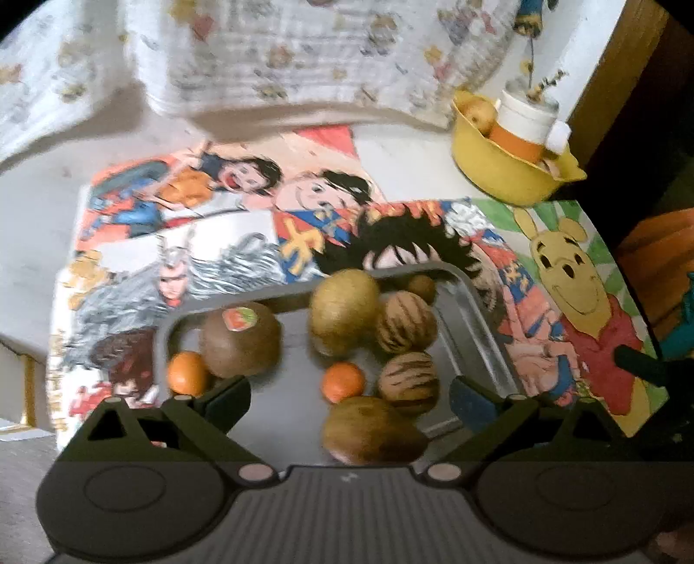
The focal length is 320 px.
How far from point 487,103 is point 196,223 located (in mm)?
418

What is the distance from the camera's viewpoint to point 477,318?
0.993 feet

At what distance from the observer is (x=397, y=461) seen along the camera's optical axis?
0.647 ft

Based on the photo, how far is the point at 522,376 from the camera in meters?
0.28

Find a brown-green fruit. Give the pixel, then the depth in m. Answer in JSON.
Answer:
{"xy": [373, 430], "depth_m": 0.199}

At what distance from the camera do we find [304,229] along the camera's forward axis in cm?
32.5

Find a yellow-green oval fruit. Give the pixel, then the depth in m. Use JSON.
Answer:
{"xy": [343, 310], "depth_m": 0.242}

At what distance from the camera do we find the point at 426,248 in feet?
1.14

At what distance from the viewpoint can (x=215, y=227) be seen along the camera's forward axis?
29.8 centimetres

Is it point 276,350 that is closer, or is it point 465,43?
point 276,350

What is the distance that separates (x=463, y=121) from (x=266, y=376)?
0.38 meters

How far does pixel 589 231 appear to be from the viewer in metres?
0.42

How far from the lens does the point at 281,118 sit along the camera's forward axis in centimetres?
36.4

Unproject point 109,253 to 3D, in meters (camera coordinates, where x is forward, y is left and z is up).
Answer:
(0.266, 0.252, 0.050)

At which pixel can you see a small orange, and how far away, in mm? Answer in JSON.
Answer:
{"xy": [343, 382], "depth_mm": 234}

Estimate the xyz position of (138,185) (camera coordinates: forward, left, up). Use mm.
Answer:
(320, 265, 145)

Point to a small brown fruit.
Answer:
[421, 287]

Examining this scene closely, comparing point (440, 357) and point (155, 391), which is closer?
point (155, 391)

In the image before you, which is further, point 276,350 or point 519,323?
point 519,323

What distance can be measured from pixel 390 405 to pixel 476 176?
33.9 cm

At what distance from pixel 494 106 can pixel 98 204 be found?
0.55 m

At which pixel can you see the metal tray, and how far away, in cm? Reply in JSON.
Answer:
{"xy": [486, 330], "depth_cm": 29.4}

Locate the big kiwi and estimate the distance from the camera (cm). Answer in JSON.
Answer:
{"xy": [241, 339], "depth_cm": 21.7}
